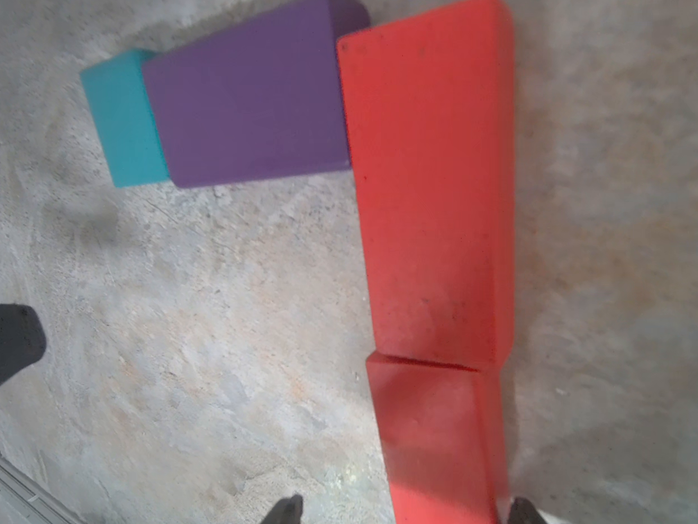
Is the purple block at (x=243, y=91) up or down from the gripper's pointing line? Up
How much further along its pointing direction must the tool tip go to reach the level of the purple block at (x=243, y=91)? 32 millimeters
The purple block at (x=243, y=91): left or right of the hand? Left
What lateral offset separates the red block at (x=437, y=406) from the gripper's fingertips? 7 millimeters right
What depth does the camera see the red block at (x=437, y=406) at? 87 millimeters
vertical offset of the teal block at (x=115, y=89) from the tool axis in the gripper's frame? 89 millimeters up
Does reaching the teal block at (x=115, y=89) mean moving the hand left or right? Left
